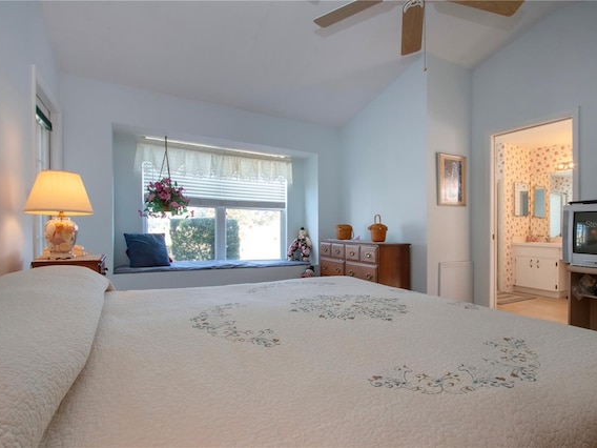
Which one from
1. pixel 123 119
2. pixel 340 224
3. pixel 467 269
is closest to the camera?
pixel 123 119

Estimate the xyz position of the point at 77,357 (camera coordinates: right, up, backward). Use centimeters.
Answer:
(-43, -26, -61)

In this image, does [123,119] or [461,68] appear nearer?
[123,119]

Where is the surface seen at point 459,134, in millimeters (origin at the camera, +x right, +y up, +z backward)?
(1825, 1021, -3681)

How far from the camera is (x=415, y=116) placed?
3.49m

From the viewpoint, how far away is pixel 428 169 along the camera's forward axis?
339cm

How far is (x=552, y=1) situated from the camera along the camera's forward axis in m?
2.97

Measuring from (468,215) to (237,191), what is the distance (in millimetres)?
2894

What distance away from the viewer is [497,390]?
0.63 metres

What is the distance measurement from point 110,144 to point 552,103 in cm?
427

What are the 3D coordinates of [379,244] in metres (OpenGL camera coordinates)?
(0.84, -0.21, -3.35)

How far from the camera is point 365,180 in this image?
4.16 meters

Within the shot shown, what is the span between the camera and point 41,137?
2.53 m

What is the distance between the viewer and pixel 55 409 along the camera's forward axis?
1.59 ft

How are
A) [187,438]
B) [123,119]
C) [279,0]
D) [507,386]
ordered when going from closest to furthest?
[187,438], [507,386], [279,0], [123,119]

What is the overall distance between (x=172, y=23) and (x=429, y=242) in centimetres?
312

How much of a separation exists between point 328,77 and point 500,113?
1902mm

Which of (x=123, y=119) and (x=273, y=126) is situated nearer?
(x=123, y=119)

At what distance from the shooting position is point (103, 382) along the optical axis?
2.04 ft

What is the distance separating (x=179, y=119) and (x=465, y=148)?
3.24m

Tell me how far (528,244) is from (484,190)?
6.69ft

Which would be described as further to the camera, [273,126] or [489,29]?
[273,126]

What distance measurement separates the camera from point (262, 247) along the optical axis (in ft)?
15.0
